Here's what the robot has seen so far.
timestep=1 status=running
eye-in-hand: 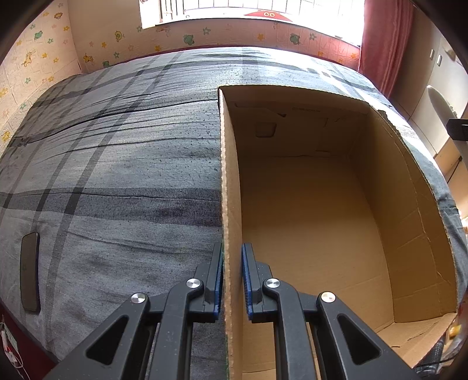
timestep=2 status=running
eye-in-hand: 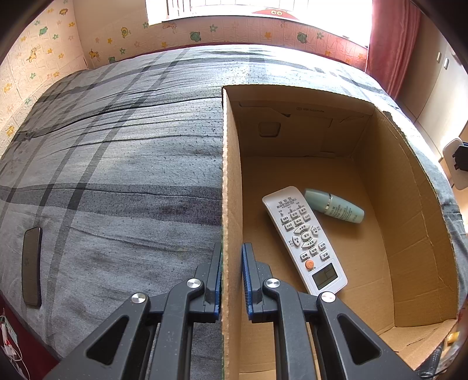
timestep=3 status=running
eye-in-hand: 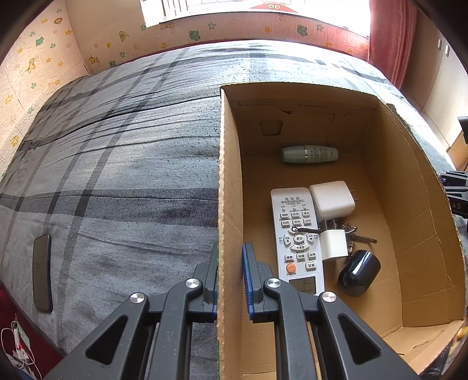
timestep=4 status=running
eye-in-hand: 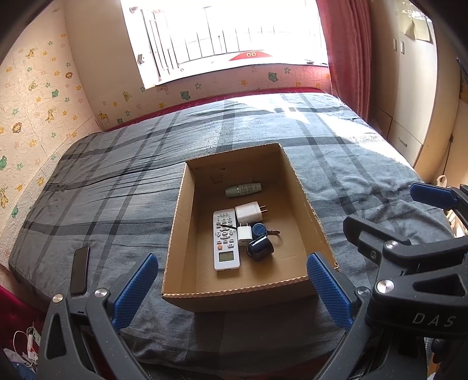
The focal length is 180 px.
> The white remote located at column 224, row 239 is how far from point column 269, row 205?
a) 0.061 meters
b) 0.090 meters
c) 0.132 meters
c)
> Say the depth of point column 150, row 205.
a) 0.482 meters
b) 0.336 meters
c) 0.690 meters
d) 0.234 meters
a)
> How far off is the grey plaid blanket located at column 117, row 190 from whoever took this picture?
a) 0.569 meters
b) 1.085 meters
a)
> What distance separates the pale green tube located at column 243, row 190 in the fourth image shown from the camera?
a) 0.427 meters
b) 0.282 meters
a)
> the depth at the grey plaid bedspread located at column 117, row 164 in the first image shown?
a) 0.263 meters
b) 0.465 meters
a)
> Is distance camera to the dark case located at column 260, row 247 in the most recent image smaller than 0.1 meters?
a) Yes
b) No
b)
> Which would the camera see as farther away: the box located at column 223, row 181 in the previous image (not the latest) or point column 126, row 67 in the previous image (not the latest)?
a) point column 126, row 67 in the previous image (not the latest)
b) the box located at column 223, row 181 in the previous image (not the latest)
a)
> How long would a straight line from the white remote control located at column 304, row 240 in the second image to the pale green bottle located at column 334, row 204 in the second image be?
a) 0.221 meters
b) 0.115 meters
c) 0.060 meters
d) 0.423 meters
c)
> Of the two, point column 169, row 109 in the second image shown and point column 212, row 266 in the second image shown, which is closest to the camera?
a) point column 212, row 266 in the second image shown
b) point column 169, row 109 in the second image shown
a)
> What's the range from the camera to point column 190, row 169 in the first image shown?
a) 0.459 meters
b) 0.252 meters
b)
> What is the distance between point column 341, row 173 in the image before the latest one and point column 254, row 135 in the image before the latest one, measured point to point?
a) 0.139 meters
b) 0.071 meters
a)
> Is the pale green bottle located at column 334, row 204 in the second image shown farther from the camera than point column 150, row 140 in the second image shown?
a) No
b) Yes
a)
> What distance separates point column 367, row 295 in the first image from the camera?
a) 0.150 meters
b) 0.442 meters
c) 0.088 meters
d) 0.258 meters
a)
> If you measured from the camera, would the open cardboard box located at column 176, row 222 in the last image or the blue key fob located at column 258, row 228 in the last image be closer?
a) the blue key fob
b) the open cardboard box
b)
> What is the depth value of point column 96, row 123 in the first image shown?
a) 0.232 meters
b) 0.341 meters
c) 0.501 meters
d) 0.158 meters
b)
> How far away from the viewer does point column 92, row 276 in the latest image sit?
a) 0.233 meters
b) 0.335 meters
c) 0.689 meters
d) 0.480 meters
b)
